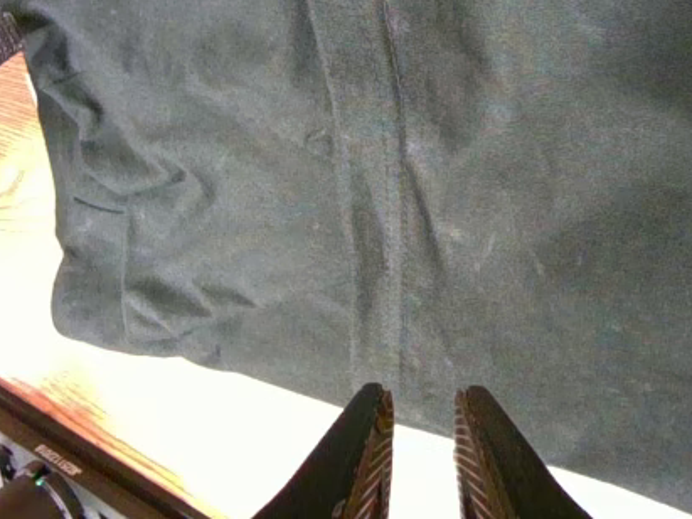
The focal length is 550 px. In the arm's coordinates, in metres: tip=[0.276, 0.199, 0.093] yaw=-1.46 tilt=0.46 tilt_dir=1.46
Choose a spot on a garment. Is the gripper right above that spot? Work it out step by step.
Garment: at (529, 154)
Where the gripper would land: (555, 231)
Offset right in the image ≈ -0.010 m
Offset up in the image ≈ 0.025 m
Image right, in the arm's axes = (cos(yaw), sin(yaw)) = (cos(-1.46), sin(-1.46)) = (0.111, -0.994)
Image up, in the arm's axes = (-sin(yaw), cos(yaw)) = (0.994, 0.111)
Move = offset right · image right + offset up · image up = -0.010 · (0.111, -0.994) + 0.025 · (0.994, 0.111) = (0.024, 0.013) m
Target = tip + move = (0.276, 0.199) + (0.024, 0.013) = (0.300, 0.212) m
Length of the move = √(0.024² + 0.013²) = 0.027 m
Lined up (within 0.02 m)? 0.027 ≥ 0.02, so no
